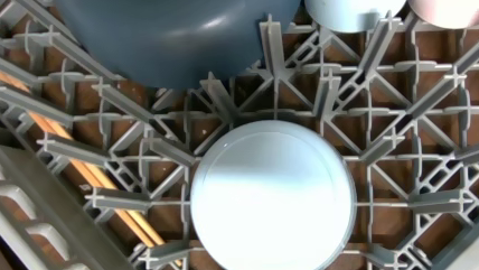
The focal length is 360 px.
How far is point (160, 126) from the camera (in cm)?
31.3
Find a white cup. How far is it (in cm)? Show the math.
Location: (347, 10)
Edge pixels: (308, 10), (400, 10)
Size in pixels = 400 − 308 = 92 px
Actual size ≈ 6.4 cm
Distance = focal length × actual size / size in pixels = 360 × 6.4 / 92 = 25.0 cm
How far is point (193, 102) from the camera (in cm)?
31.2
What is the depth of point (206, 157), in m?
0.23
